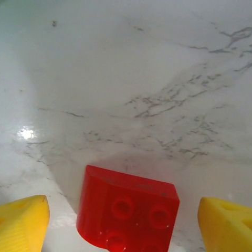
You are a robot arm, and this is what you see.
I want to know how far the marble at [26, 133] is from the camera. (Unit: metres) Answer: 0.113
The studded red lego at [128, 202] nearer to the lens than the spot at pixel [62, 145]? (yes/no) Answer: Yes
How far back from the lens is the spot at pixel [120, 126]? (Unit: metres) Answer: 0.107
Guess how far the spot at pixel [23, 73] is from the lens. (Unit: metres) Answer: 0.110
